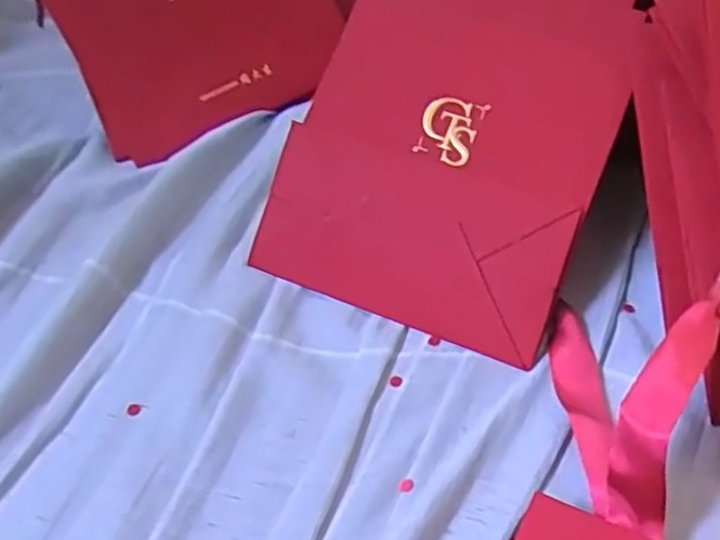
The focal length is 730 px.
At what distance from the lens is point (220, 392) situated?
30.4 cm

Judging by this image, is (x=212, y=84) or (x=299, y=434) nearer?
(x=299, y=434)

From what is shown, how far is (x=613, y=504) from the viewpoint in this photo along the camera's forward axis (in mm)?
235

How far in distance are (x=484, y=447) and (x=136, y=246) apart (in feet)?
0.626

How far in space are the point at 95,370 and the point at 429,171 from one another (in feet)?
0.549

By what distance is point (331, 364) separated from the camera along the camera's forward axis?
30.7 cm

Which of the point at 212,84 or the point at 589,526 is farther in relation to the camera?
the point at 212,84

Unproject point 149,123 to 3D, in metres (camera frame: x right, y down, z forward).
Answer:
(-0.110, -0.077, 0.409)

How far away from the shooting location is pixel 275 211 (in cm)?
34.5

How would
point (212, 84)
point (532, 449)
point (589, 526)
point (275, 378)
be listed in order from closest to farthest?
point (589, 526), point (532, 449), point (275, 378), point (212, 84)

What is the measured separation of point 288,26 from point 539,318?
0.234 m

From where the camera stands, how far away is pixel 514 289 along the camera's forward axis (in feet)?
0.965

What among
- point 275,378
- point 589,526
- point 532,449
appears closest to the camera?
point 589,526

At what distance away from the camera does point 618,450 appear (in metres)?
0.230

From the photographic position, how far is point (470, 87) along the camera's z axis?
33.1 cm

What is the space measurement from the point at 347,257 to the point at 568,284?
9.8 centimetres

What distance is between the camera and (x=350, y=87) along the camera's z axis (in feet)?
1.143

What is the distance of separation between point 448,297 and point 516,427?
64mm

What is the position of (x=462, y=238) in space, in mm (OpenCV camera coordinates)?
(44, -13, 307)

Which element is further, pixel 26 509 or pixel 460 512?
pixel 26 509

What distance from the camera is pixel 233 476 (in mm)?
284

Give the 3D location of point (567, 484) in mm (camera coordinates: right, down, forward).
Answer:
(76, 79, 259)

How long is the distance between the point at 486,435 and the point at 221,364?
0.376 ft
